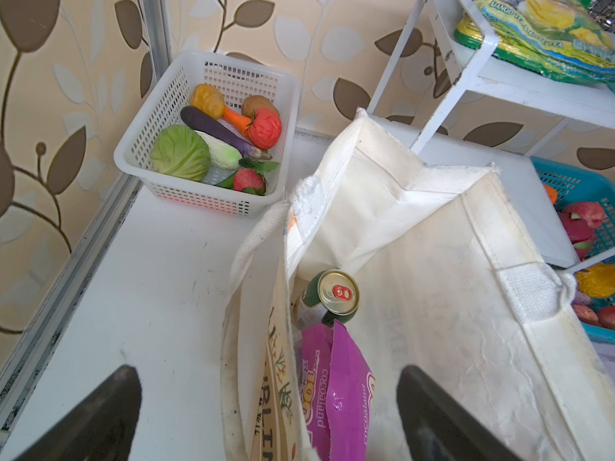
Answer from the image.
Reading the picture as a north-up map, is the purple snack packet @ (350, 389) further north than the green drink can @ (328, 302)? no
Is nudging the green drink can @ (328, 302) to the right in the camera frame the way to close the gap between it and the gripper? no
